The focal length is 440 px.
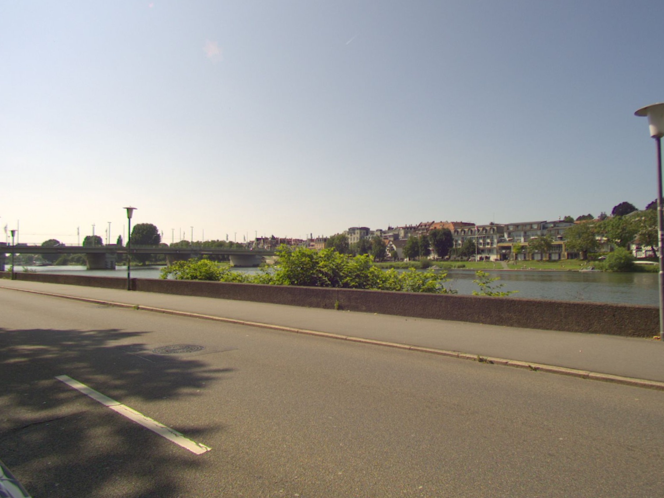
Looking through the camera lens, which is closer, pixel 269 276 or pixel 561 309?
pixel 561 309

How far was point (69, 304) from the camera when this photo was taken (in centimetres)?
1712

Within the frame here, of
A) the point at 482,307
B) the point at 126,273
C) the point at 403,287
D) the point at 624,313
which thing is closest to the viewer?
the point at 624,313

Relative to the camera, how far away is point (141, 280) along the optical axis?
68.7ft

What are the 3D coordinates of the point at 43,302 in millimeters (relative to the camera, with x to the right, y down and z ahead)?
(-11579, 2095, 17568)

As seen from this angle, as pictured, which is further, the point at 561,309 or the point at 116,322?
the point at 116,322

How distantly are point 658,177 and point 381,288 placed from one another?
7082 millimetres

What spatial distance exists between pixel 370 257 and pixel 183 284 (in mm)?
8252

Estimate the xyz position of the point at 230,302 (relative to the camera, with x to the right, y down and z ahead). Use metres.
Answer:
(-3.55, 1.84, 15.33)

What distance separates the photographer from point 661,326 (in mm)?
7437

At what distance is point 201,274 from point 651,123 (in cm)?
1627

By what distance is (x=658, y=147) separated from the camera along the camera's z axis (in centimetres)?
742

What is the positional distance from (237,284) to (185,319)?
4.16 meters

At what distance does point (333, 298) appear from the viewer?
12.4 metres

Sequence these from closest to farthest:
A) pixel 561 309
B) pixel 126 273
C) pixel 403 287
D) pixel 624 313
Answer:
pixel 624 313 → pixel 561 309 → pixel 403 287 → pixel 126 273

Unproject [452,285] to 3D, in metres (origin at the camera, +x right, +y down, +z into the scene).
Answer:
(3.12, 0.93, 11.25)

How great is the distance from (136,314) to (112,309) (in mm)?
2258

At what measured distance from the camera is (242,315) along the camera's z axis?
11851 mm

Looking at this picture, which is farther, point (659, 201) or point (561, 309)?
point (561, 309)

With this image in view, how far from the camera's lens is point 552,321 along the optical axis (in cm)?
858

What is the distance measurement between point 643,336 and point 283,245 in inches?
392

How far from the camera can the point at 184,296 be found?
17.9 m

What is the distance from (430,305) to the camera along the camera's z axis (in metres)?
10.3
